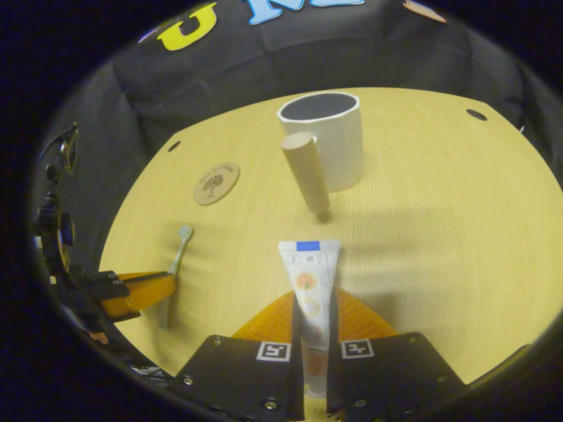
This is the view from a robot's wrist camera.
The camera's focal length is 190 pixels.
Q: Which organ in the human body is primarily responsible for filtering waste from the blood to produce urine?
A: The kidneys filter waste from the blood to produce urine.
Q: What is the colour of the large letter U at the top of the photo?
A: Yellow
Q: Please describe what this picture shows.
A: A gripper with orange fingers holds a white tube over a light wooden table, on which a white mug, a cylindrical object and a round disc with a tree design rest, while another gripper at the left holds a slender object.
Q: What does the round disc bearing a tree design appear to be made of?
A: Wood or cork
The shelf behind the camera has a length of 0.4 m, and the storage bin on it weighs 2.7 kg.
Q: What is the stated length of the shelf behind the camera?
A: The stated length of the shelf is 0.4 m.
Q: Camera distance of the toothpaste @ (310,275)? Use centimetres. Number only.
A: 13.2
